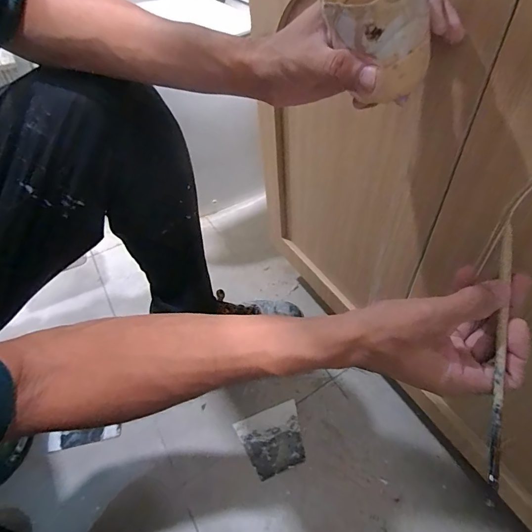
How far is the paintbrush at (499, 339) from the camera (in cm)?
25.7
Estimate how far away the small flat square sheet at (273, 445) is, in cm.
59.5
